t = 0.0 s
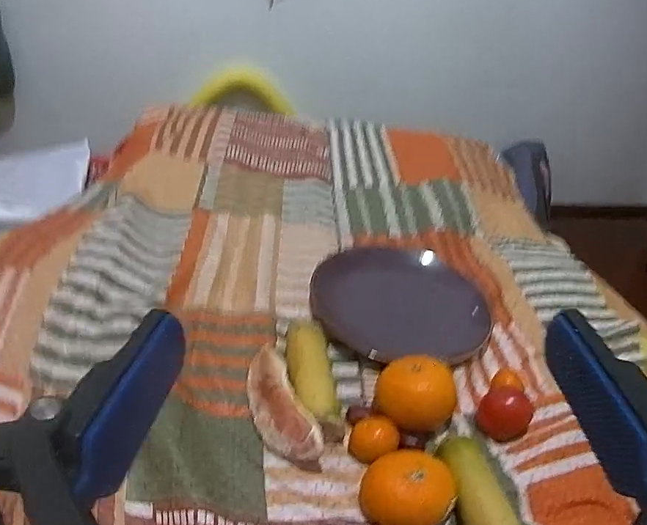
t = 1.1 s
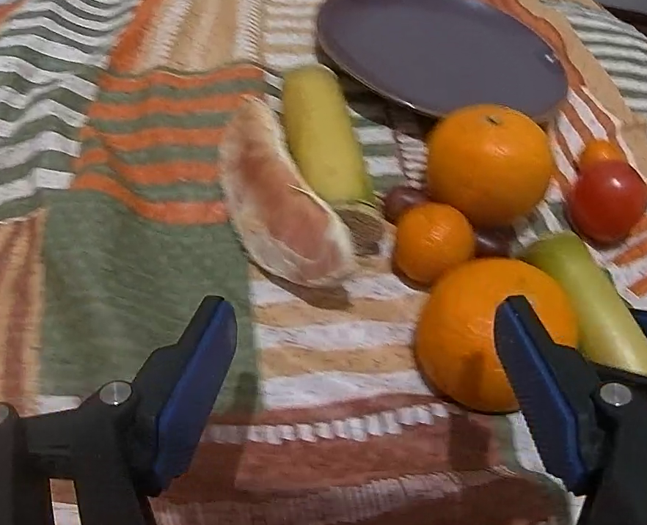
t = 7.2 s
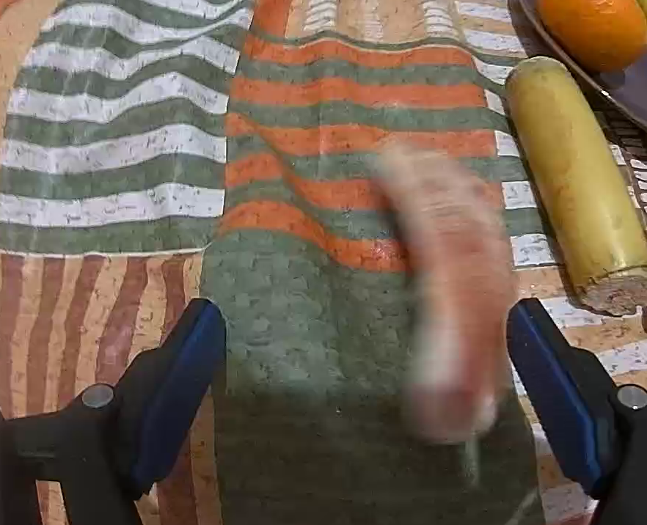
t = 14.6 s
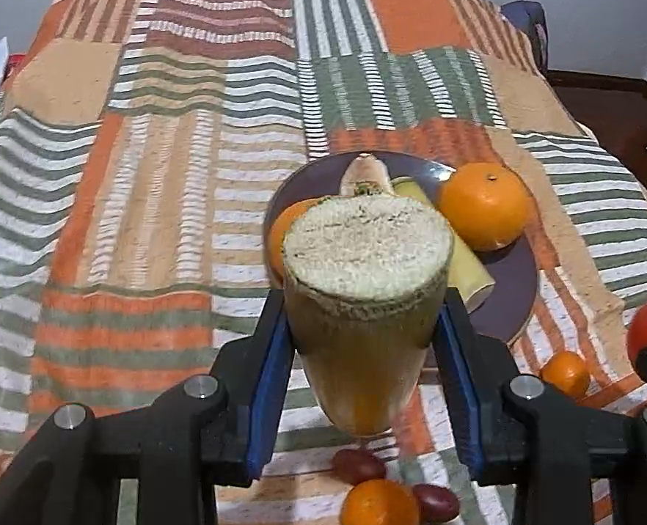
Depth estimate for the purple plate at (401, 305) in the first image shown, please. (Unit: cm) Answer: 48.0 centimeters
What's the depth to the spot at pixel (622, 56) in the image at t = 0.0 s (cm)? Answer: 148.0 centimeters
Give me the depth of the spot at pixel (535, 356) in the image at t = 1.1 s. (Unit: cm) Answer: 8.3 centimeters
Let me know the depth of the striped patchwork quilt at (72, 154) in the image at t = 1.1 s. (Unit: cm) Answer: 22.3 centimeters
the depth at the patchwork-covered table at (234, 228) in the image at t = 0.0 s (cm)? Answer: 56.7 centimeters
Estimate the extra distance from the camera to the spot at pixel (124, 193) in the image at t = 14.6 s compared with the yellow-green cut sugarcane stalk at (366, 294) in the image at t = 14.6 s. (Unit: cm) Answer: 22.2 centimeters
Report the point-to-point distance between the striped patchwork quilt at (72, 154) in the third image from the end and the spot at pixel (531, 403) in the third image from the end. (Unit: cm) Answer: 24.7 centimeters
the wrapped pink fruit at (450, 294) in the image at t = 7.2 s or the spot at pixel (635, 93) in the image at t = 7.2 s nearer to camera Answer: the wrapped pink fruit at (450, 294) in the image at t = 7.2 s
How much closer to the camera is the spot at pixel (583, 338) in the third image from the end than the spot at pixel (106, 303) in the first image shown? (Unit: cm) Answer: 24.2 centimeters
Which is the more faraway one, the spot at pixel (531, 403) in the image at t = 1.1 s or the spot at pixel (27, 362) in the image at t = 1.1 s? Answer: the spot at pixel (27, 362) in the image at t = 1.1 s
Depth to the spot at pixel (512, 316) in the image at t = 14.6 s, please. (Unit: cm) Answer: 27.8 centimeters
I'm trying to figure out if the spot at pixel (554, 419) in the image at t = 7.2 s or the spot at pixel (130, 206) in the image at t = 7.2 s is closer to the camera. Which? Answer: the spot at pixel (554, 419) in the image at t = 7.2 s
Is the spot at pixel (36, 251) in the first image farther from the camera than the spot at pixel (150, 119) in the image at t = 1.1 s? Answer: yep
